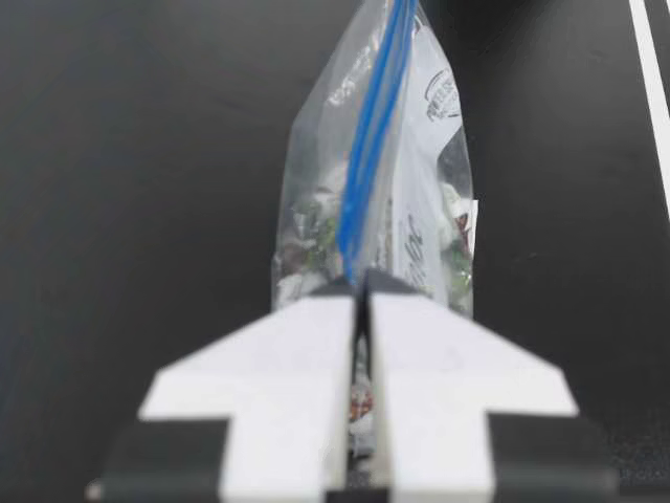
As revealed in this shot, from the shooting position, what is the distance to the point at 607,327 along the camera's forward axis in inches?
11.27

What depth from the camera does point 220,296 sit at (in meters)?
0.28

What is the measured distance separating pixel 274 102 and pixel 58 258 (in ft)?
0.43

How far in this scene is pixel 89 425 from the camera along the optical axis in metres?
0.25

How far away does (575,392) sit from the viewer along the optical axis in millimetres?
270

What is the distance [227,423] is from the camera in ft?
0.21

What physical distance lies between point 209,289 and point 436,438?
23.3cm

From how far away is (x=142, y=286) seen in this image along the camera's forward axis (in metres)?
0.28

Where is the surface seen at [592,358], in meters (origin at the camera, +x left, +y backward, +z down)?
(-0.098, -0.278, 0.046)

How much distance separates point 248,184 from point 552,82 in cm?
17.7

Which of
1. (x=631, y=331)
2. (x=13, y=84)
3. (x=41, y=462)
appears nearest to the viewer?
(x=41, y=462)

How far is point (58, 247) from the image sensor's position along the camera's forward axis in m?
0.29

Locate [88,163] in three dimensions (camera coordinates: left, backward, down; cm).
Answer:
(12.7, -31.6, -4.0)

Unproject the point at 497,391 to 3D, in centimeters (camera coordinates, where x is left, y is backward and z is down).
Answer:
(-1.4, -6.6, 1.4)

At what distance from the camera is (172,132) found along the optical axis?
33.1 cm

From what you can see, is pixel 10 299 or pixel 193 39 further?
pixel 193 39

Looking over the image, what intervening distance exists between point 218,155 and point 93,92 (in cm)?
7.9

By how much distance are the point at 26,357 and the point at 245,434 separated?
23.4 cm

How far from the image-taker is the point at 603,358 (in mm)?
278

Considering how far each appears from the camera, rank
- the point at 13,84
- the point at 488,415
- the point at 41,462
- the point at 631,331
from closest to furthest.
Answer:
the point at 488,415 < the point at 41,462 < the point at 631,331 < the point at 13,84

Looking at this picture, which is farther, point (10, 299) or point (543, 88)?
point (543, 88)

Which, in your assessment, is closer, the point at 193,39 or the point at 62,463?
the point at 62,463

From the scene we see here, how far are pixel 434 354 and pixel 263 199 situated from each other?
0.24 metres
